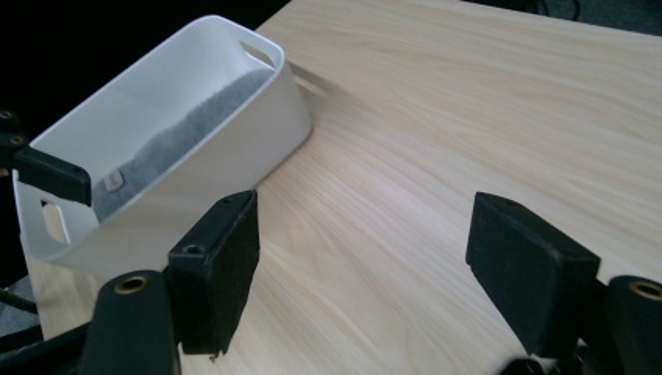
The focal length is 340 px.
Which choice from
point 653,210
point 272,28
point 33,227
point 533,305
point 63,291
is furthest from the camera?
point 272,28

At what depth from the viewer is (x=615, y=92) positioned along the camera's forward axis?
291mm

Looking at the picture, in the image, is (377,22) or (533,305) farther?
(377,22)

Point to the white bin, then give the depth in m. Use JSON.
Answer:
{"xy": [234, 133], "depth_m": 0.294}

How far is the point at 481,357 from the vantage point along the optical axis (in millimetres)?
221

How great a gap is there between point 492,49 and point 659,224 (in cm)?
22.5

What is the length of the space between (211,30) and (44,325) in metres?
0.378

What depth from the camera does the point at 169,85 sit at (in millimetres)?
427

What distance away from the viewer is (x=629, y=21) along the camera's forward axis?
1.161m

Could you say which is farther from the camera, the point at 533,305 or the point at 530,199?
the point at 530,199

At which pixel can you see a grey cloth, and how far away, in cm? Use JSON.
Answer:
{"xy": [188, 130], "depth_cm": 34.0}

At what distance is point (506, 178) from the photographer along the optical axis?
11.07 inches

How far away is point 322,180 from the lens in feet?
1.118

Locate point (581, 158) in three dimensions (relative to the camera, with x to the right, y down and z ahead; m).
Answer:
(0.201, -0.023, 0.270)

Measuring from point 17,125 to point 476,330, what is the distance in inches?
12.55

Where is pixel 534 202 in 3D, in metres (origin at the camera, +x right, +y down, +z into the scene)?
(0.159, 0.012, 0.264)

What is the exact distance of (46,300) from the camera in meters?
0.378

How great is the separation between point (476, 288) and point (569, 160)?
0.434 feet

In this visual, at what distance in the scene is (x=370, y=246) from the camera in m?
0.287
